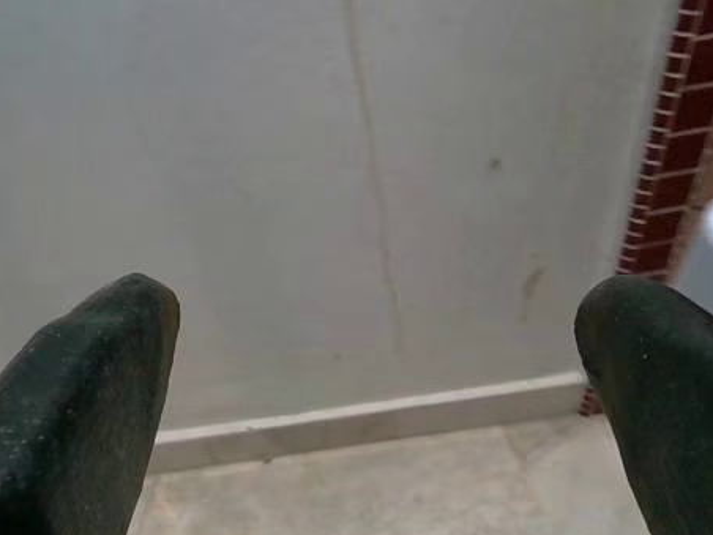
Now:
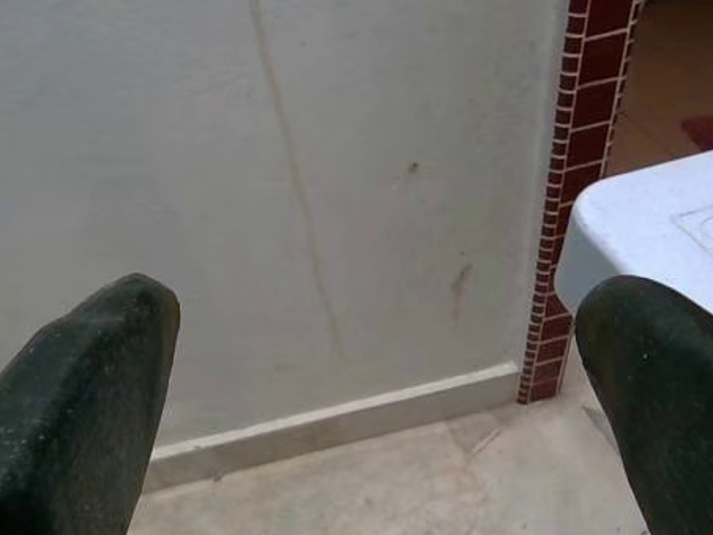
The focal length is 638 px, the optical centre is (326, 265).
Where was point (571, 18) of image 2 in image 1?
[682, 15]
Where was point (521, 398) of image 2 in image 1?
[583, 410]
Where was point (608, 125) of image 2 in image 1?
[709, 132]
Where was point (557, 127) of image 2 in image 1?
[654, 130]
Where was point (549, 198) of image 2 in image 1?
[637, 205]
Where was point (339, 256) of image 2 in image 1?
[410, 249]
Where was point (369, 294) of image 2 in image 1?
[437, 290]
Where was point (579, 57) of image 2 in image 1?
[687, 58]
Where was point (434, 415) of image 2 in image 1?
[491, 419]
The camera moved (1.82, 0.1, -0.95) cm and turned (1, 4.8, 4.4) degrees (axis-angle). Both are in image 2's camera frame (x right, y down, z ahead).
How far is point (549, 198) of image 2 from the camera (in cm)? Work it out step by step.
Same point in image 1: (637, 205)
Lens distortion: small
With the camera's turn undone = (637, 205) rotated by (-1, -4.8, -4.4) degrees = (568, 197)
Disparity in x = 568 − 549 = 19 px
Pixels from centre = 568 − 326 = 242 px
Depth = (focal length × move right − pixels from centre × move ahead) ÷ disparity = (638 × 1.82 − 242 × (-0.95)) ÷ 19 = (1161.16 − (-229.9)) ÷ 19 = 1391.06 ÷ 19 = 73.2 cm
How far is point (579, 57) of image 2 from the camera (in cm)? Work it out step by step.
Same point in image 1: (687, 58)
Lens distortion: small
With the camera's turn undone = (687, 58) rotated by (-1, -4.8, -4.4) degrees = (602, 55)
Disparity in x = 602 − 579 = 23 px
Pixels from centre = 602 − 326 = 276 px
Depth = (focal length × move right − pixels from centre × move ahead) ÷ disparity = (638 × 1.82 − 276 × (-0.95)) ÷ 23 = (1161.16 − (-262.2)) ÷ 23 = 1423.36 ÷ 23 = 61.9 cm
